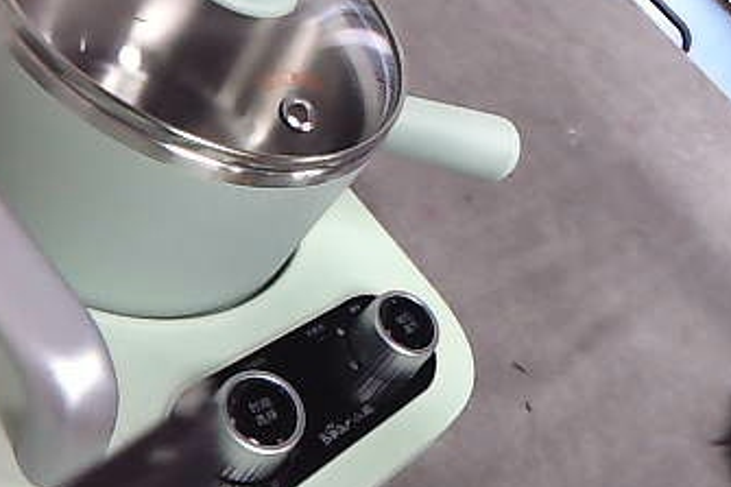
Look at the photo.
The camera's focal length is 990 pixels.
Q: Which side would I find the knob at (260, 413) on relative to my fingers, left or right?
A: left
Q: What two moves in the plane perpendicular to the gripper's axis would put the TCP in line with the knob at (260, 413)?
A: 7.8 centimetres left; 12.6 centimetres down
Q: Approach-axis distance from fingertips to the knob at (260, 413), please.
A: about 19.3 centimetres
